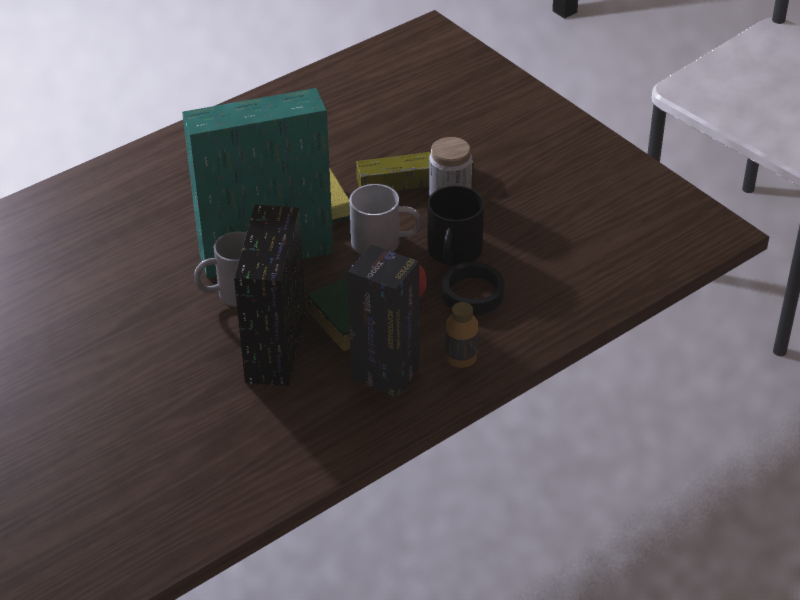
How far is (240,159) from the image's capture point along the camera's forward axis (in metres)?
2.351

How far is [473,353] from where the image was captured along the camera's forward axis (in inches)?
91.56

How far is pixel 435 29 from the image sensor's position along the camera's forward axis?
9.827 feet

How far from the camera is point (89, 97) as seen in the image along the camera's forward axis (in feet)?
13.096

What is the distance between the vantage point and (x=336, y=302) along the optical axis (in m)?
2.385

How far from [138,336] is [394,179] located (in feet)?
1.689

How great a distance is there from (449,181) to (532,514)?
754 millimetres

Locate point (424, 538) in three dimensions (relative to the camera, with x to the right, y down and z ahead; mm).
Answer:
(45, 442, 2953)

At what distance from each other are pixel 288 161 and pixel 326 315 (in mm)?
237

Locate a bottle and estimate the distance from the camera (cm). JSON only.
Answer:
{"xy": [461, 336], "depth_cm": 229.2}

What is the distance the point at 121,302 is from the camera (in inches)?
96.25

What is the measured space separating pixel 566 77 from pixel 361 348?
194.5 cm

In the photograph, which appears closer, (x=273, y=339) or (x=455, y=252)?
(x=273, y=339)

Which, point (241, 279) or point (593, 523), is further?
point (593, 523)

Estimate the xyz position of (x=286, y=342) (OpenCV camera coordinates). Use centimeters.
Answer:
(-16.1, 6.0, 225.5)

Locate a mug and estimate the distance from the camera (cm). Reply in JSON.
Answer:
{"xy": [455, 225], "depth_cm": 244.6}

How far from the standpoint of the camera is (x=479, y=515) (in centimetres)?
299.2

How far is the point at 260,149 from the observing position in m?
2.349

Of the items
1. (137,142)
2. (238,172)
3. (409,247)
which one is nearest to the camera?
(238,172)
